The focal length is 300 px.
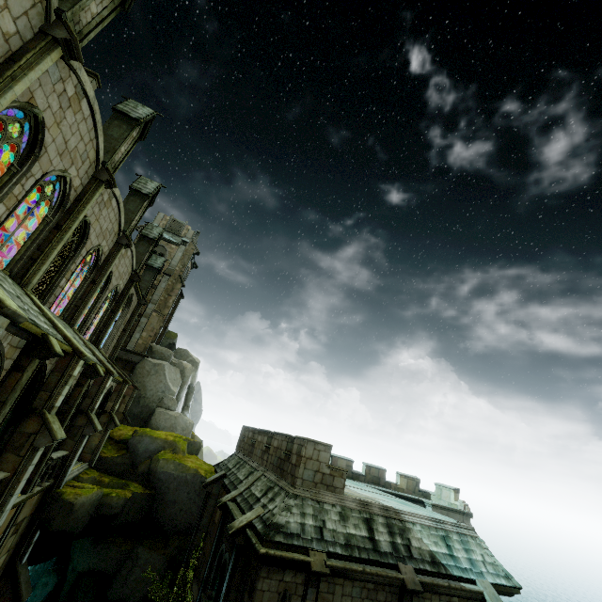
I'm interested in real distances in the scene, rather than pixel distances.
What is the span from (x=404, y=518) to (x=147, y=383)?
2529 centimetres

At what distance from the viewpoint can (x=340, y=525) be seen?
1170cm

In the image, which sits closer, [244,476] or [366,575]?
[366,575]

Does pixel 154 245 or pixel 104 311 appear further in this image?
pixel 154 245

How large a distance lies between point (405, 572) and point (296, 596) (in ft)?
13.9

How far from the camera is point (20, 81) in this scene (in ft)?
26.2

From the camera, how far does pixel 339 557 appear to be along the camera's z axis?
35.3ft

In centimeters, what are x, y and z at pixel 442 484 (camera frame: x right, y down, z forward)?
(1324, 1720, 2816)

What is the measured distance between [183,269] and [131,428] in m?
18.3

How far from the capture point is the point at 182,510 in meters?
20.1

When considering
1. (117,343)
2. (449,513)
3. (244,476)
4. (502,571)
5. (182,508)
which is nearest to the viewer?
(502,571)

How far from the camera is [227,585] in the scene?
10.9m

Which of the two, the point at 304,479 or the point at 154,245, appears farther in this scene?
the point at 154,245

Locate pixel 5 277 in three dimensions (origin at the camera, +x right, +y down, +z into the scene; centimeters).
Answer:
(-973, -76, 990)

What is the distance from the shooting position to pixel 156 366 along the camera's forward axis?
30031mm

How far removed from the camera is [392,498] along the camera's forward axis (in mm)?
18391

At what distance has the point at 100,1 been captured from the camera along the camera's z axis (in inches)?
392

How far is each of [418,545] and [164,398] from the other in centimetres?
2474

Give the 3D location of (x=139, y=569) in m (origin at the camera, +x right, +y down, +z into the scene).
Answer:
(-9.46, 15.75, 17.66)

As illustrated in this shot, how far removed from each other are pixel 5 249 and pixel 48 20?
24686 millimetres

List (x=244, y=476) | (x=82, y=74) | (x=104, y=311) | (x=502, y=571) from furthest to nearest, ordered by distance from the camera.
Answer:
(x=104, y=311), (x=244, y=476), (x=502, y=571), (x=82, y=74)

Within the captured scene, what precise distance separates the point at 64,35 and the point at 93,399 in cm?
1529

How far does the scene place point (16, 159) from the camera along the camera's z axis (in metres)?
9.71
